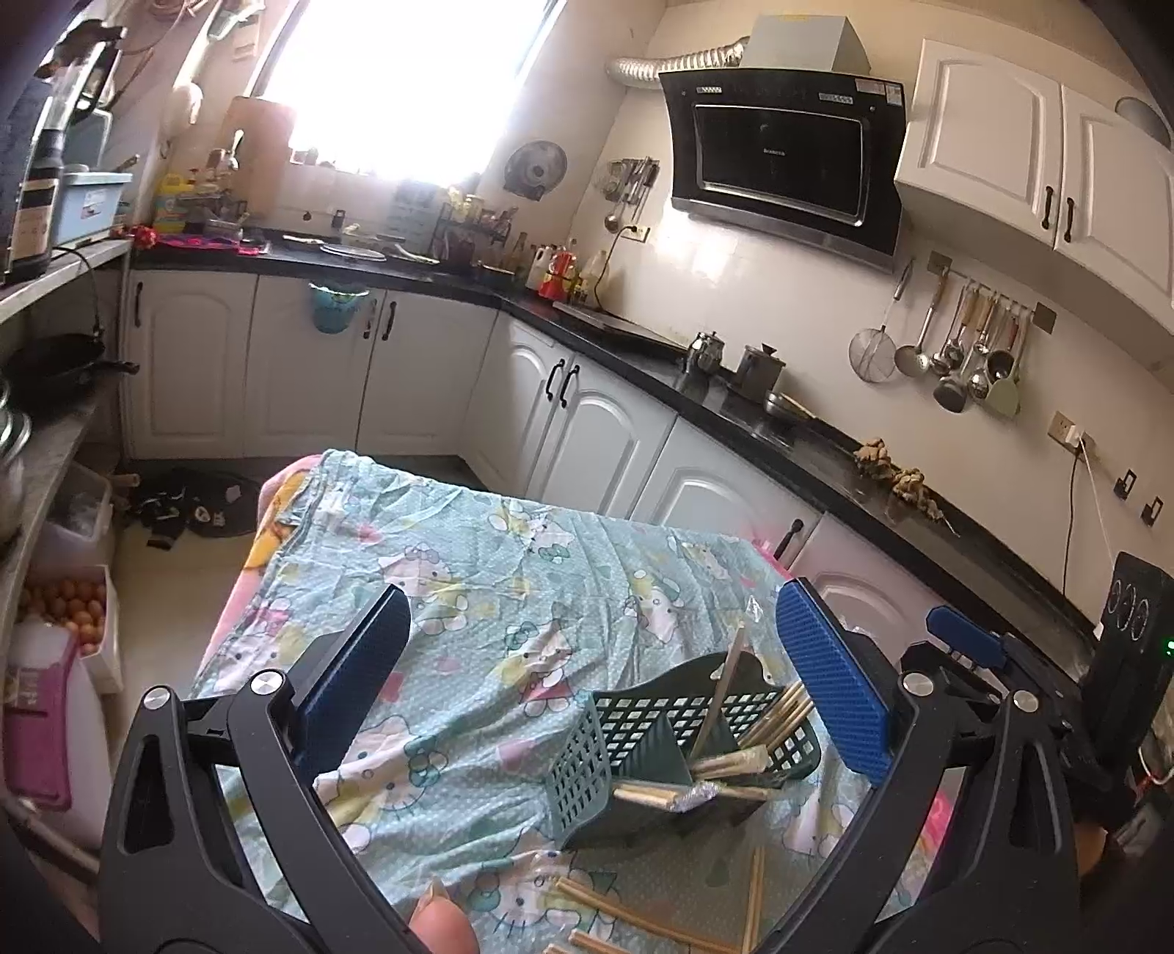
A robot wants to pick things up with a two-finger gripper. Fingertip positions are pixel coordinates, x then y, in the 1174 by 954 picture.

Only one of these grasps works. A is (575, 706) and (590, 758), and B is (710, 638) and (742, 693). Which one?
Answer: B

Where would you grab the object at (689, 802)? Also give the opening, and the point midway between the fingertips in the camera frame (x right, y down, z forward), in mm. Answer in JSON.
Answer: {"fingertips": [[712, 646], [740, 699]], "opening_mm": 46, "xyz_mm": [90, 132, 263]}

